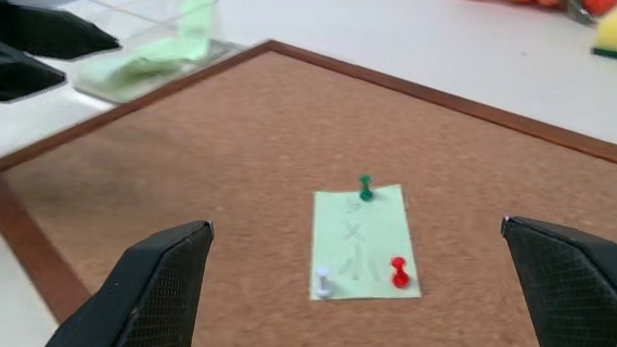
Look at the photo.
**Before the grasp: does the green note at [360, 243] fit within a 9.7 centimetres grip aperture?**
yes

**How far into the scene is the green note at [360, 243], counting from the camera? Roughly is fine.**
roughly 22 centimetres

